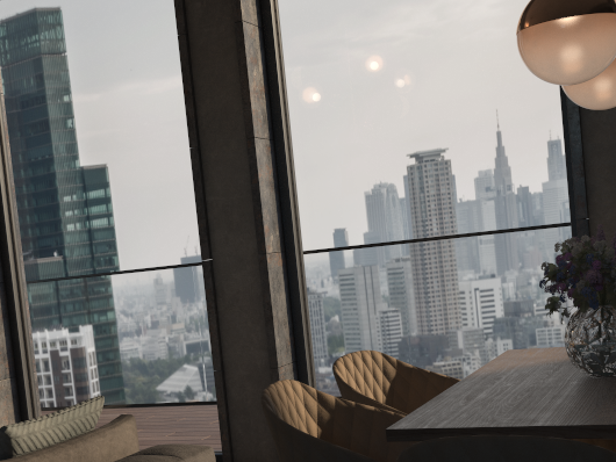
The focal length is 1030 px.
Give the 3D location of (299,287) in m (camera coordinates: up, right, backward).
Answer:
(-0.31, -0.05, -5.58)

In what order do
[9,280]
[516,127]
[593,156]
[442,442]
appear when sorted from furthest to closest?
[9,280] → [516,127] → [593,156] → [442,442]

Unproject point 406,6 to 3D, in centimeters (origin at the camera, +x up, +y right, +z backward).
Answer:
(112, 48, -539)

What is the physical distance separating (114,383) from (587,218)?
2.88 m

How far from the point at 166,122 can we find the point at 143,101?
0.20 metres

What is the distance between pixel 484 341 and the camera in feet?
17.3

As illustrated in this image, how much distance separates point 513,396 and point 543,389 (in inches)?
4.5

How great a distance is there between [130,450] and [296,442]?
1001mm

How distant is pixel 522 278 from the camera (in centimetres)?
519

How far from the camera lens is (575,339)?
2.81 metres

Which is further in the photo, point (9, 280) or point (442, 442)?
point (9, 280)

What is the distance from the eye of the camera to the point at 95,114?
6061 millimetres

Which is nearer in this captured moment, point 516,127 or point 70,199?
point 516,127

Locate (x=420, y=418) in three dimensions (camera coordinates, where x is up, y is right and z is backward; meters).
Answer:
(-0.44, 0.26, -2.43)

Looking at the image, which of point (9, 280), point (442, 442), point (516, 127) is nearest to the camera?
point (442, 442)

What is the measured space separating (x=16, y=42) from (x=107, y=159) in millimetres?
964

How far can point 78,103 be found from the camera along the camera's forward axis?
6104 mm

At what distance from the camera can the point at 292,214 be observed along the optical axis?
18.3ft

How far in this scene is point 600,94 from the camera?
3127 millimetres

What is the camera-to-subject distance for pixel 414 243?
539 cm

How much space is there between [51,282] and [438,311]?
7.88 feet

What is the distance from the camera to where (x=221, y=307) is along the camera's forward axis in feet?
18.0

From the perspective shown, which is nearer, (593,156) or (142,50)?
(593,156)
